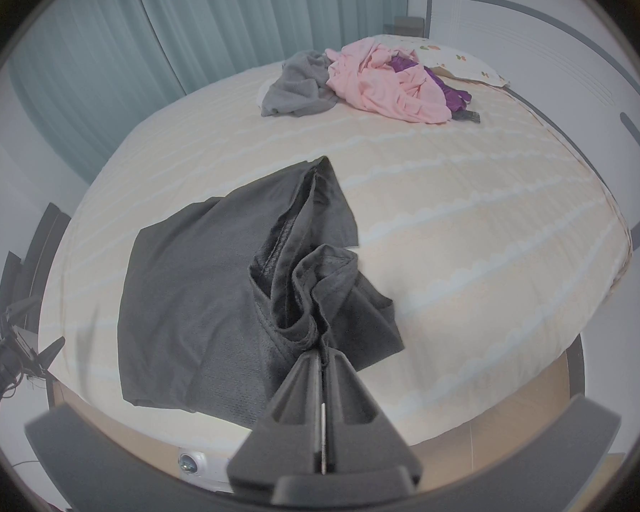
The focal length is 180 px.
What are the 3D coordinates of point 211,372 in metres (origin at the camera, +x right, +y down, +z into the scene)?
(-0.084, 0.090, 0.117)

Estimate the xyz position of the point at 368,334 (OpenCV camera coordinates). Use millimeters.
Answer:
(35, 56, 125)

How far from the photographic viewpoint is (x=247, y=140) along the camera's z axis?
28.8 cm

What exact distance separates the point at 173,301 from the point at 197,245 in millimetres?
60

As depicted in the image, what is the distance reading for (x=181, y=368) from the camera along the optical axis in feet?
0.397

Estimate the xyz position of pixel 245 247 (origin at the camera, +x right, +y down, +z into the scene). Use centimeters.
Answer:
(-6.7, -0.8, 16.1)

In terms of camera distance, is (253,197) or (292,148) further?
(292,148)

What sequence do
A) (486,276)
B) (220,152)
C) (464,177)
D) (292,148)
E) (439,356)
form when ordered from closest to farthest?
(439,356), (486,276), (464,177), (292,148), (220,152)

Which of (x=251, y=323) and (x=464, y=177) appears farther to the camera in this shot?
(x=464, y=177)

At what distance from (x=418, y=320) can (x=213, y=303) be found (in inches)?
6.80

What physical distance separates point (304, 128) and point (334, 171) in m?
0.135

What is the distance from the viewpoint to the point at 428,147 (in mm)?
231

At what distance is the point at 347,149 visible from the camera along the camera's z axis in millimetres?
240

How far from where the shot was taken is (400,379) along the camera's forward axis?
12.1 centimetres

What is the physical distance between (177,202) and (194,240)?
0.457 feet

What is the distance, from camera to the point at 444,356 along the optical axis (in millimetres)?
122

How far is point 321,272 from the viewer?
14.4 centimetres

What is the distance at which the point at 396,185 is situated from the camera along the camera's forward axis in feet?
0.664

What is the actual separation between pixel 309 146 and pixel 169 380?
0.331 metres

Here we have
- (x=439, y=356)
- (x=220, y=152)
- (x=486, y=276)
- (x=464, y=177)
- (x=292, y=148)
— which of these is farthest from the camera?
(x=220, y=152)

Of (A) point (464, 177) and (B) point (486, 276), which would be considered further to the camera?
(A) point (464, 177)

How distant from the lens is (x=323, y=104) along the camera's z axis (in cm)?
29.4

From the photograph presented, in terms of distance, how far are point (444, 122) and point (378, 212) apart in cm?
27.0
